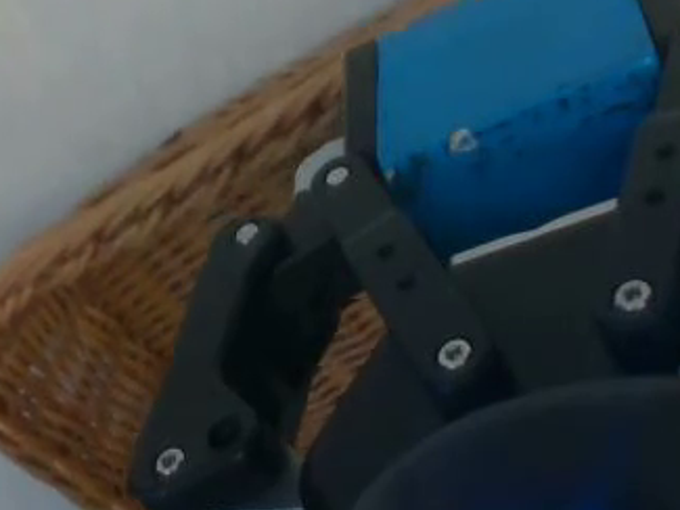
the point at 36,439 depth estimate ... 15 inches.
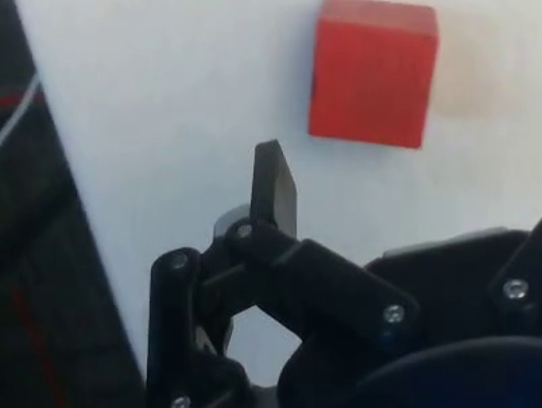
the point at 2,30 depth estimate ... 50 inches.
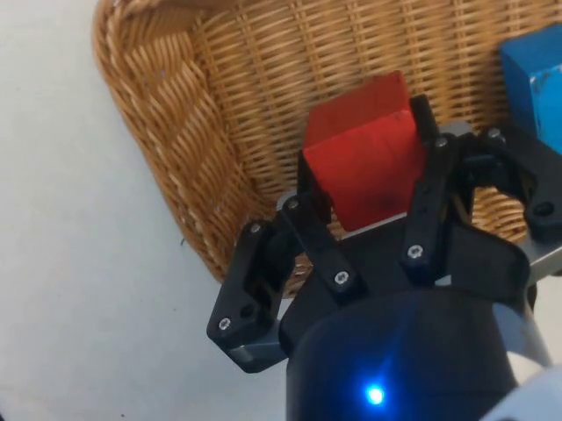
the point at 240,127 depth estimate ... 12 inches.
